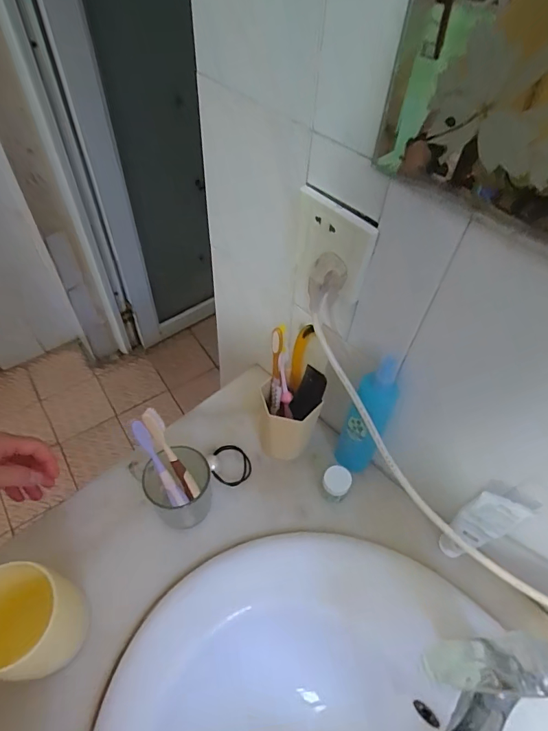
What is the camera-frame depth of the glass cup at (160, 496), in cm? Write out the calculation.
Edges: (177, 445), (177, 529)
Actual size parallel to the image plane ≈ 9.7 cm
Apparent size = 529 − 445 = 84 px
Focal length ≈ 440 px
Depth = focal length × actual size ÷ apparent size = 440 × 9.7 ÷ 84 = 50.8 cm
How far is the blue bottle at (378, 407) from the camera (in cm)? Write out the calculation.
Edges: (392, 357), (347, 469)
Actual size parallel to the image plane ≈ 14.0 cm
Apparent size = √((392 − 347)² + (469 − 357)²) = 121 px
Depth = focal length × actual size ÷ apparent size = 440 × 14.0 ÷ 121 = 50.9 cm
